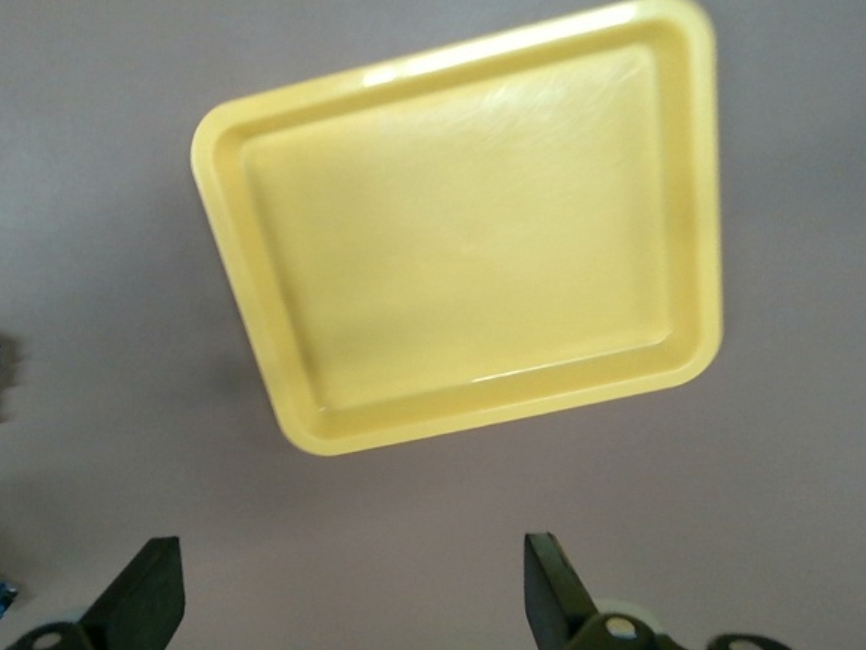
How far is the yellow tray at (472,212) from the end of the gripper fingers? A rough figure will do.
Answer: 295 millimeters
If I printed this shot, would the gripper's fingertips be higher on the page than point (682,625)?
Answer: yes
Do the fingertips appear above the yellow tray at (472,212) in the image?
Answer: no
